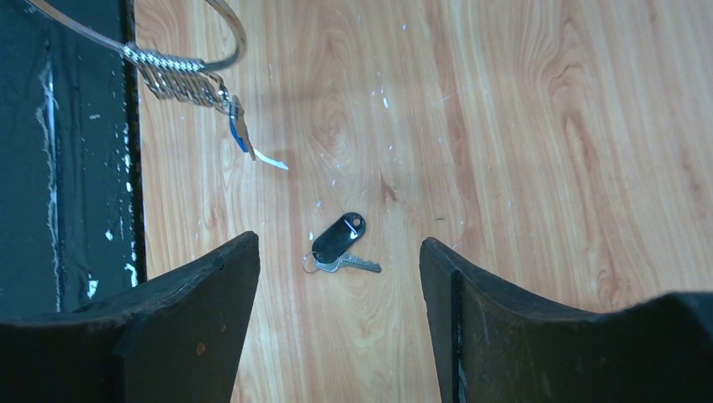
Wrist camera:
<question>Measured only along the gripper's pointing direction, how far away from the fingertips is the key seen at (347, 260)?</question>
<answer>The along-axis distance from the fingertips to the key seen at (347, 260) works out to 6.3 cm.</answer>
